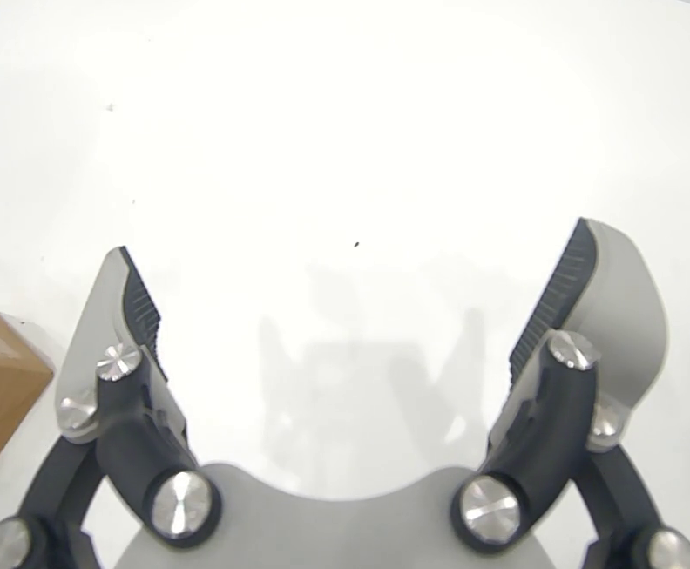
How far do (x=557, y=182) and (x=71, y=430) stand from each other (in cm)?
28.1

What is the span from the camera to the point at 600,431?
0.079 meters

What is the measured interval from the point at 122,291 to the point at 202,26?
36.3 cm

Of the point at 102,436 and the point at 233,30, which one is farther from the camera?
the point at 233,30

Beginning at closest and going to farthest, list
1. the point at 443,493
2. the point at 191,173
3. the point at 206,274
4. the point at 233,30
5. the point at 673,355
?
the point at 443,493, the point at 673,355, the point at 206,274, the point at 191,173, the point at 233,30

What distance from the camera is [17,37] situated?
388mm

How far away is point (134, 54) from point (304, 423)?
1.169 ft

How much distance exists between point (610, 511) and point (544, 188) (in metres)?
0.224

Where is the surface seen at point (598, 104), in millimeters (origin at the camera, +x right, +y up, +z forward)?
(179, 124, 277)

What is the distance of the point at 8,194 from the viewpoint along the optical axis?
320 millimetres

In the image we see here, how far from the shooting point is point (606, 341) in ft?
0.251

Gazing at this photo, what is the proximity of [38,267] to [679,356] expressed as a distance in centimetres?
41.0

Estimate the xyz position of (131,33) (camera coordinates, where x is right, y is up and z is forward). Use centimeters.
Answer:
(-20.5, 24.3, 36.4)

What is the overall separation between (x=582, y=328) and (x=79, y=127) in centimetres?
39.8

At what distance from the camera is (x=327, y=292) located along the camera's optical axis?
262 millimetres

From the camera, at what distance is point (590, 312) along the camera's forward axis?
0.260 feet

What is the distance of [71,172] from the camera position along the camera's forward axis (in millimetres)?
318

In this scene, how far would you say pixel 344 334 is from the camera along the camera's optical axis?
9.97 inches

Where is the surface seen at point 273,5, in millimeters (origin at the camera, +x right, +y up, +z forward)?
(-61, 257, 350)

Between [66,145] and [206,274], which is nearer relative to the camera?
[206,274]

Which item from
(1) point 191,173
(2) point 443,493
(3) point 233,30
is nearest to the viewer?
(2) point 443,493

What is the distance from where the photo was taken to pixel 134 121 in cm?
32.6

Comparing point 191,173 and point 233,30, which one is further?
point 233,30
